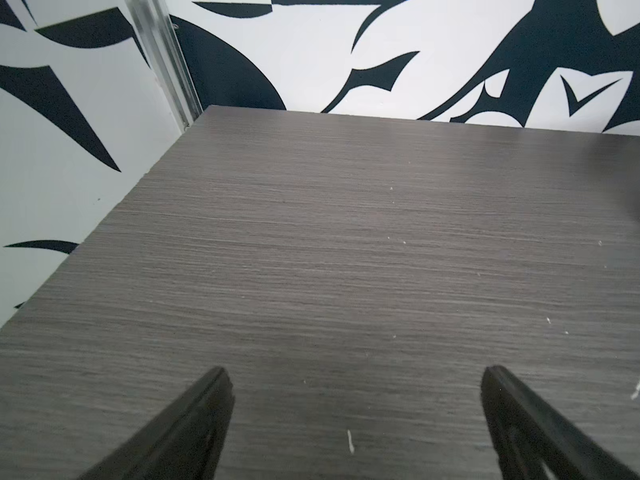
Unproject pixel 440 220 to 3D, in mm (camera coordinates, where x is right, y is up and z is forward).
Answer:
(121, 18, 256)

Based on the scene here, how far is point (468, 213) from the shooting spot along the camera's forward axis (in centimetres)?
26.0

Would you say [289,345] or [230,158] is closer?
[289,345]

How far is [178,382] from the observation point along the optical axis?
0.179 meters

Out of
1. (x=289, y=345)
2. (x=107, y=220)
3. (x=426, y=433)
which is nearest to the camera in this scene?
(x=426, y=433)

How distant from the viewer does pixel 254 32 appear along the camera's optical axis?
0.371 metres

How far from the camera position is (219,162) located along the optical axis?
337 millimetres

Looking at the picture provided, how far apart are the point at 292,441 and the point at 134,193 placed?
0.915ft

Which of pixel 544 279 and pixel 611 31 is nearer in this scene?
pixel 544 279

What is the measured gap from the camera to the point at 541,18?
0.307 metres

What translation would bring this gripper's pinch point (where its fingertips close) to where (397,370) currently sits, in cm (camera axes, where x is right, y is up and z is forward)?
(4.0, -3.1, 7.5)

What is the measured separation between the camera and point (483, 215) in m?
0.258

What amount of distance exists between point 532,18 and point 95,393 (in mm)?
555

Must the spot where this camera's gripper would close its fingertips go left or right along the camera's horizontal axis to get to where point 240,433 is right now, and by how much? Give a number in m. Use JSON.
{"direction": "left", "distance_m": 0.054}

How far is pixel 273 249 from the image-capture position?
244 mm

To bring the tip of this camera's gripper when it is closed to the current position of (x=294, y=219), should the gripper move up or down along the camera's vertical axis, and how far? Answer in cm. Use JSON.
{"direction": "up", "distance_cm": 6.7}

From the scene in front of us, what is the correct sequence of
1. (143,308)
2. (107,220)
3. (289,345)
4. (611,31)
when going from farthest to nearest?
(611,31)
(107,220)
(143,308)
(289,345)

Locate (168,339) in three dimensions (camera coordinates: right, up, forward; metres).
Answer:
(-0.101, -0.063, 0.197)

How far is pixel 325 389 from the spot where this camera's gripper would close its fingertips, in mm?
82

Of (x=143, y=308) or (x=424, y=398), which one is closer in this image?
(x=424, y=398)

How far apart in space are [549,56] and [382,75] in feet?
0.761

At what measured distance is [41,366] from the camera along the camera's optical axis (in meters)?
0.193

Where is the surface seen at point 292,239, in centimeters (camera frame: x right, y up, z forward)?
(-2.3, 0.1, 25.0)

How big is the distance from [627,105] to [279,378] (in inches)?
23.11

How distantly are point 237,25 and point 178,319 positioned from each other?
1.193 feet

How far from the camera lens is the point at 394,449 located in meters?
0.146

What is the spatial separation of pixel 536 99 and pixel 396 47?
22.8cm
